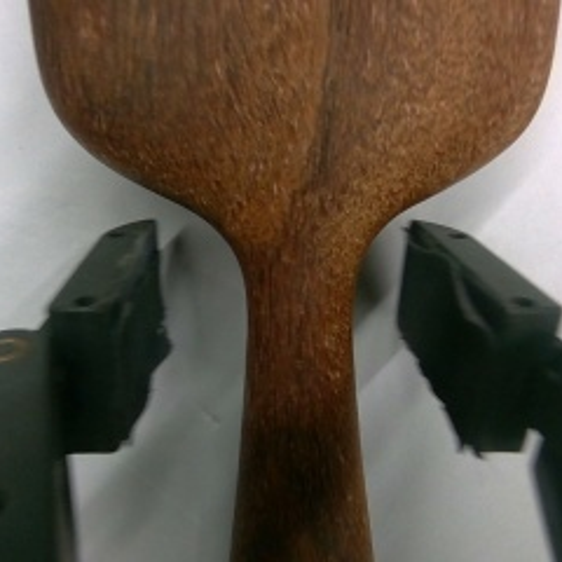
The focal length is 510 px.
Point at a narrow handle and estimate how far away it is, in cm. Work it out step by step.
Position in the image: (300, 518)
Edges: (247, 407), (357, 407)
Size in the image = 357 − 247 = 110 px
Physical size ≈ 1.6 cm
Depth = focal length × physical size ÷ size in the image = 510 × 1.6 ÷ 110 = 7.4 cm
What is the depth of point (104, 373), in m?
0.07
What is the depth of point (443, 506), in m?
0.11
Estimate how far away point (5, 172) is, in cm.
11.0
